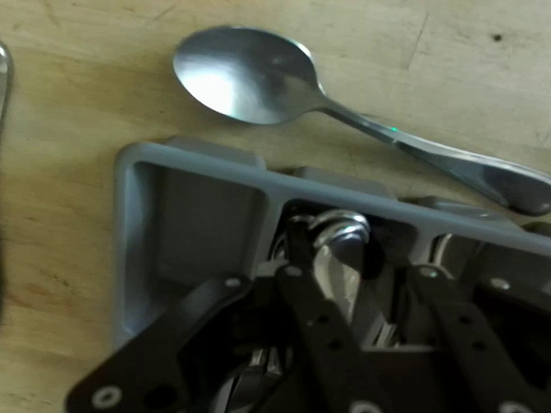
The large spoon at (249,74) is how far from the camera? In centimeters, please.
~17.9 cm
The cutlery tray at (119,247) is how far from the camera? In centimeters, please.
~19.6 cm
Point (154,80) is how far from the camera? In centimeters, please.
~19.7 cm
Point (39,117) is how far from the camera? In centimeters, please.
~21.1 cm
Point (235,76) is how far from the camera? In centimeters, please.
~17.9 cm
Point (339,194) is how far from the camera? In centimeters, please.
~17.4 cm
